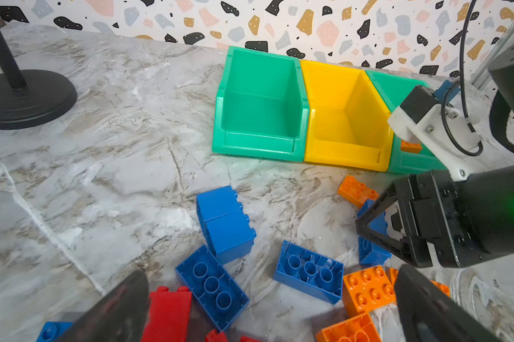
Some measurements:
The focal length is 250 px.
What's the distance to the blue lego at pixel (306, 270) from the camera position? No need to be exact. 25 centimeters.
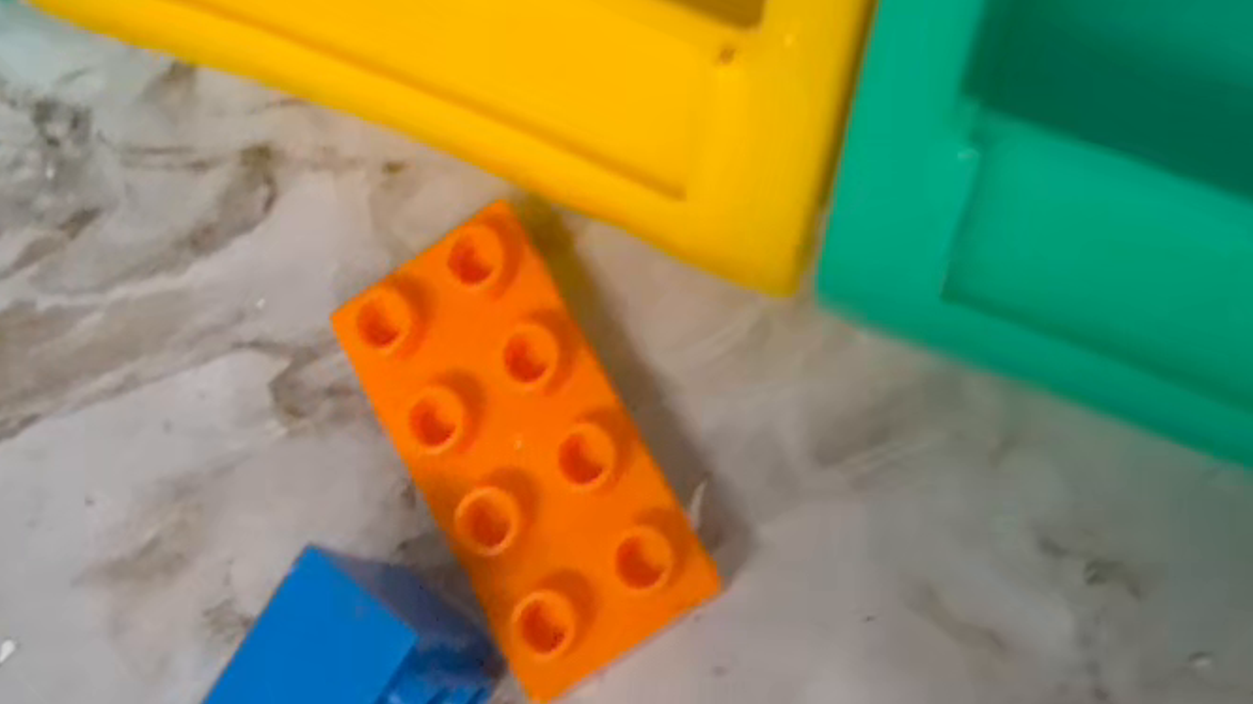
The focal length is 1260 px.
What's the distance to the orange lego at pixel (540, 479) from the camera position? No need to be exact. 18 centimeters.
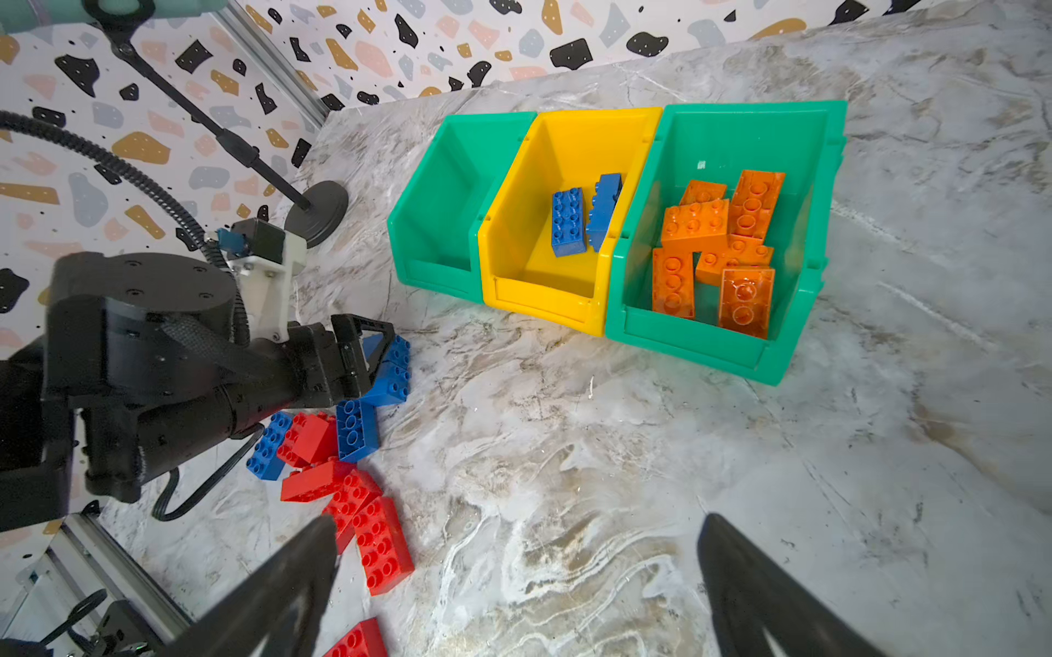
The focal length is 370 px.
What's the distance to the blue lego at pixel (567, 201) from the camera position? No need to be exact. 38 centimeters.
